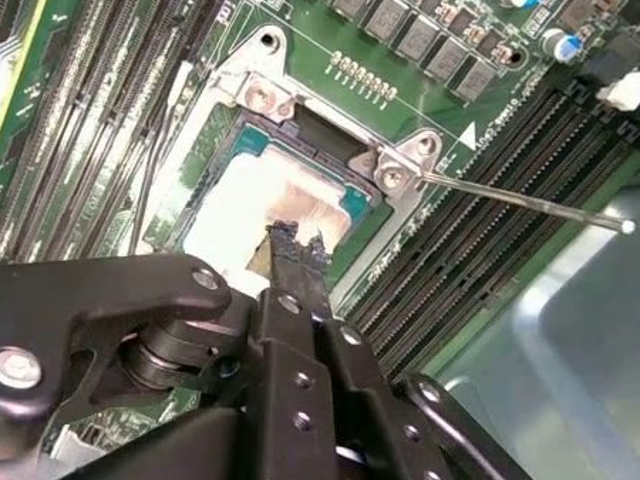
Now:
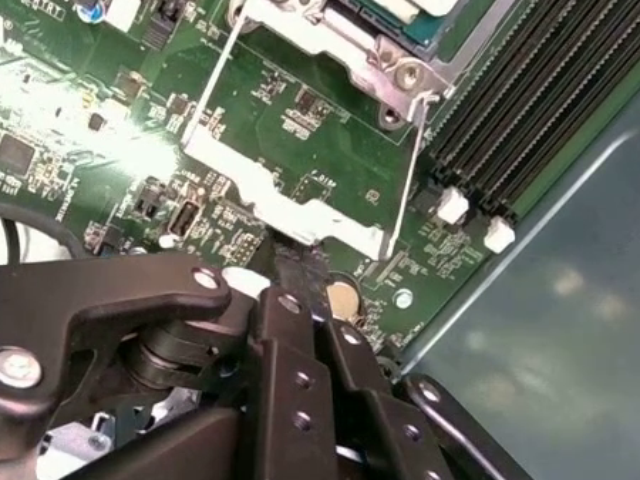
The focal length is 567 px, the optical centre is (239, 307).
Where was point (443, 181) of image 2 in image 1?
hidden
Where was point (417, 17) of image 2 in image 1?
hidden
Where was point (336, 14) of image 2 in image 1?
hidden
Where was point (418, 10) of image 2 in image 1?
hidden
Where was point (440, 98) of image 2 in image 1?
hidden
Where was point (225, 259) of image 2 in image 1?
hidden
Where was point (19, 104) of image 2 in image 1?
out of view
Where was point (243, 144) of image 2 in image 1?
hidden
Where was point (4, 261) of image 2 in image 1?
out of view
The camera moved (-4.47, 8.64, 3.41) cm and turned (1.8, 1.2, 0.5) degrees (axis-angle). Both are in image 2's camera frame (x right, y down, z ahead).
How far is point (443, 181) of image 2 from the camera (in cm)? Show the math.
Same point in image 1: hidden, so can't triangulate
Depth by eye: about 17.9 cm
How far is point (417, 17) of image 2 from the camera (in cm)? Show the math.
Same point in image 1: hidden, so can't triangulate
Depth by eye: about 16.0 cm
